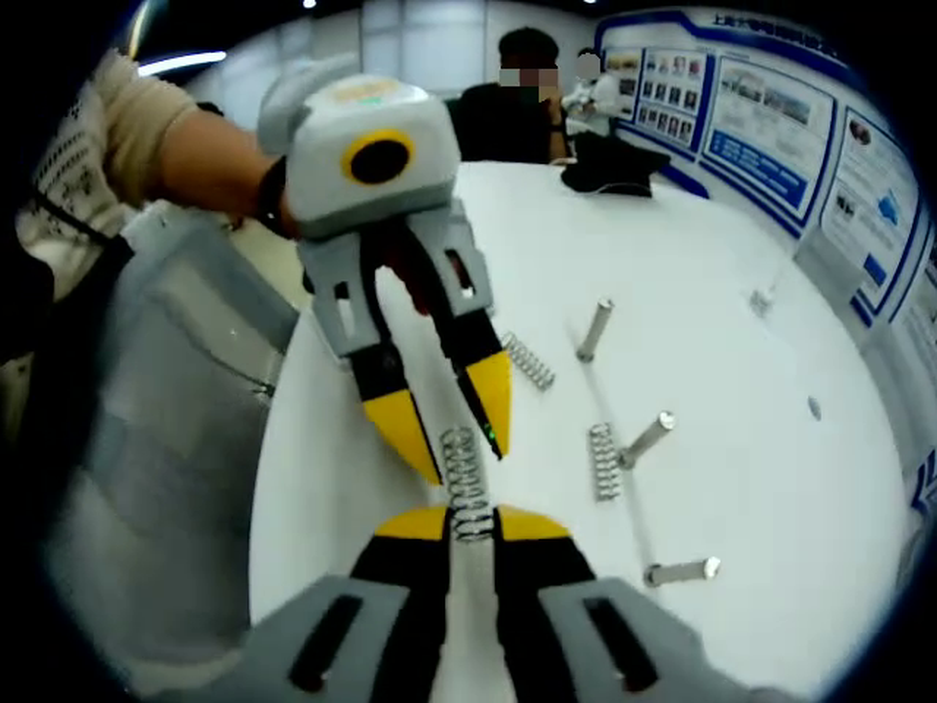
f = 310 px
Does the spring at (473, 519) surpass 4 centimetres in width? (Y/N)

N.

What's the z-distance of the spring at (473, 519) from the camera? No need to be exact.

12 centimetres.

